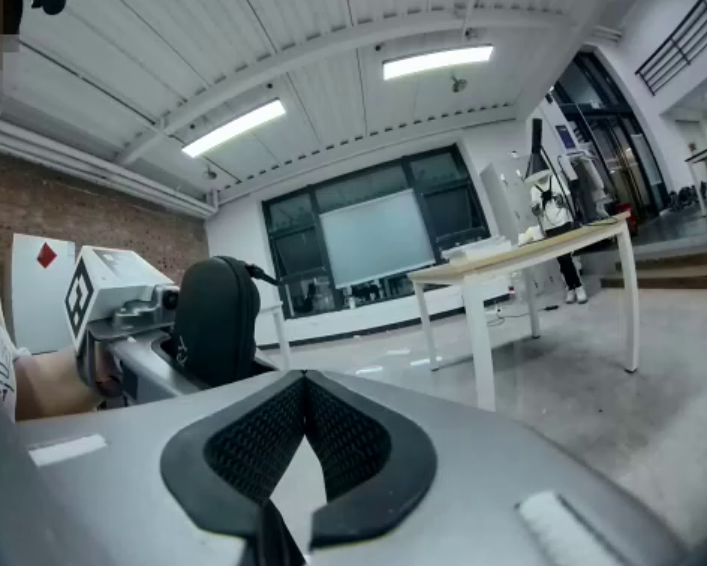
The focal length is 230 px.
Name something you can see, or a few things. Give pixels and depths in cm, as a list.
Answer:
- case [219,319]: 11.4 cm

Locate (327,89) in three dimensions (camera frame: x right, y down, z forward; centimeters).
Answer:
(-20.4, -222.0, 203.1)

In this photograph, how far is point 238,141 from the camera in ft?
7.89

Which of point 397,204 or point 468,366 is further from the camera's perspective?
point 397,204

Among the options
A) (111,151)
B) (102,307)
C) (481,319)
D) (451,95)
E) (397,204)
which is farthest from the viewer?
(397,204)

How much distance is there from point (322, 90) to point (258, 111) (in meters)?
0.89

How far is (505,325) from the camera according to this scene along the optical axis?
225.1cm

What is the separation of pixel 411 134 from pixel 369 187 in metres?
1.18

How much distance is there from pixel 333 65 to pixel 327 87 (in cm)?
31.4

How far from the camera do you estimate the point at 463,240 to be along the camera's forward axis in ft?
12.62

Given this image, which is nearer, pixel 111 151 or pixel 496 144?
pixel 111 151

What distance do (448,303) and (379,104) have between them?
10.314 feet

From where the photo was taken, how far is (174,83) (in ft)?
3.87

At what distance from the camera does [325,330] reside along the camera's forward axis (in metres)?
3.91

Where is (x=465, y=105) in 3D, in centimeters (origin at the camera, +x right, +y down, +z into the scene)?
(193.6, -272.3, 289.3)

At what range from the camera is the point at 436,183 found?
3.81m

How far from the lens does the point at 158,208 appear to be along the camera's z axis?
2467 mm

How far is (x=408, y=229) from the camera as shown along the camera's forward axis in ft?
12.91
